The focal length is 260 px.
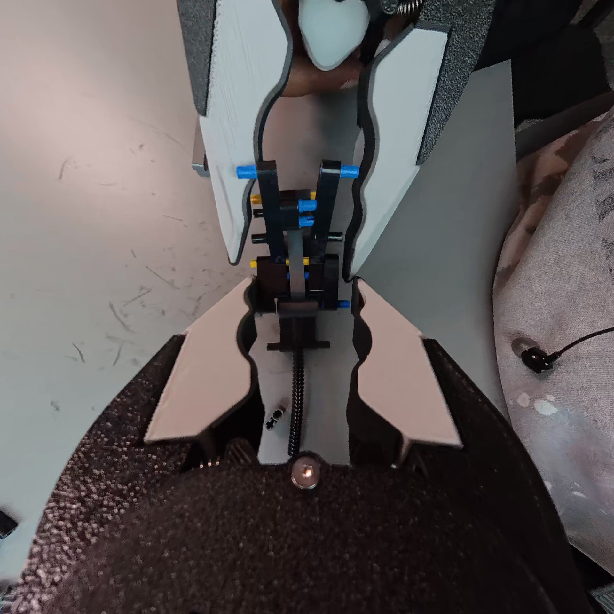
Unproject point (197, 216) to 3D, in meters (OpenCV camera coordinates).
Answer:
(-0.076, -0.062, 0.178)

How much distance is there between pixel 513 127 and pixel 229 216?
0.734 ft

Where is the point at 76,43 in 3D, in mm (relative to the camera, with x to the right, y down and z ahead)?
(-163, -187, 182)

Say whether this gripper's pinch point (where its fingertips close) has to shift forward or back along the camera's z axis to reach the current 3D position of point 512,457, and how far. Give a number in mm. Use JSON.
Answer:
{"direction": "back", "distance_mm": 94}

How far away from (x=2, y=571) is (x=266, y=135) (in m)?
0.323

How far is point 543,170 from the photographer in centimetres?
18.4

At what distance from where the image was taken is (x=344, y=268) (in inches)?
5.59

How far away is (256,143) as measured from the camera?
10.3 centimetres

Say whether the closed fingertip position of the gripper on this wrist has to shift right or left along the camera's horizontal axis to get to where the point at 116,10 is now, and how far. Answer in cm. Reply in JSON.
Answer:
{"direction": "left", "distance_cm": 13.7}

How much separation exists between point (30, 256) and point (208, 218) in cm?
11.8

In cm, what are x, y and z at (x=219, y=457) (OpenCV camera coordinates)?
(-2.3, 3.9, 6.7)

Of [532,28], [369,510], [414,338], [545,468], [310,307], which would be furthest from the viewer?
[532,28]

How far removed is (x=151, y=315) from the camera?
172 millimetres

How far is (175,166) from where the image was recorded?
0.590 feet

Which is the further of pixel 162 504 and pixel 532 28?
pixel 532 28

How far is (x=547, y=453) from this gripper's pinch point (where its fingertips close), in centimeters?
17.9

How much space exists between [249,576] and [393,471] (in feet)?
0.099

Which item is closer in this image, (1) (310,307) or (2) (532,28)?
(1) (310,307)

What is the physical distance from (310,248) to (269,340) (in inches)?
2.83

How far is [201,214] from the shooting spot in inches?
7.02

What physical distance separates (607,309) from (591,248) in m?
0.031

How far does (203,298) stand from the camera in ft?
0.572

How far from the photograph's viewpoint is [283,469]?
0.053 meters

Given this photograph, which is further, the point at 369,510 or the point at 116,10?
the point at 116,10

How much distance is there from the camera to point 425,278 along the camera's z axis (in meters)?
0.183

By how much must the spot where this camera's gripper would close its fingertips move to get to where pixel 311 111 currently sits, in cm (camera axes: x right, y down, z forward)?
(0.3, -12.8, 3.5)

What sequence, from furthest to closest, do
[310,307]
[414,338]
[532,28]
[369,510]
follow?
[532,28], [310,307], [414,338], [369,510]
